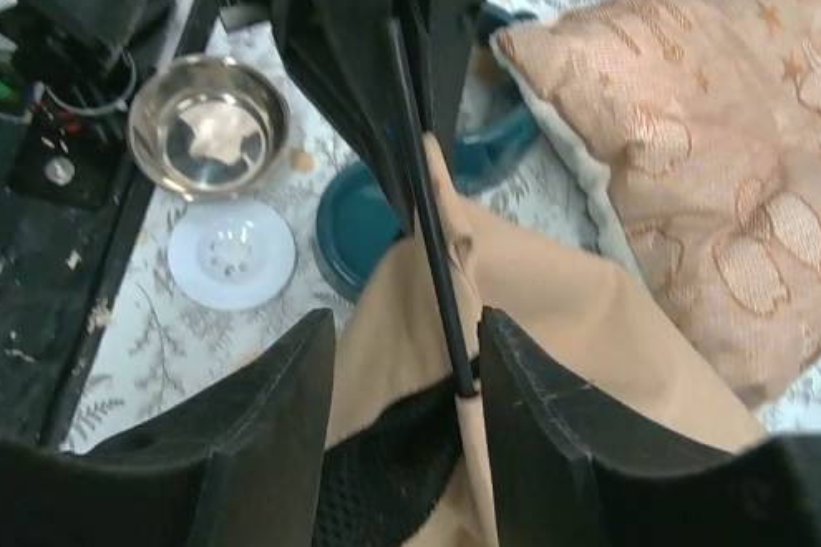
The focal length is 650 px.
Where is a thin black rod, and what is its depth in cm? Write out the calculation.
Pixel: (415, 153)
Edges: (388, 21), (465, 396)
Apparent size = sqrt((465 - 388)^2 + (396 - 21)^2) = 383 px
Actual size: about 11.1 cm
Distance = focal length * actual size / apparent size = 650 * 11.1 / 383 = 18.8 cm
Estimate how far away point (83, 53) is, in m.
0.396
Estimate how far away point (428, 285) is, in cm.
21.5
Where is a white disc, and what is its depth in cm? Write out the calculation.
Pixel: (231, 252)
Edges: (168, 255), (296, 255)
Apparent size = 296 - 168 = 128 px
Actual size: about 9.1 cm
Distance = focal length * actual size / apparent size = 650 * 9.1 / 128 = 46.2 cm
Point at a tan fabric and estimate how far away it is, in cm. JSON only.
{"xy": [757, 103], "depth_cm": 49.7}
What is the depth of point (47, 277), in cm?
46.2
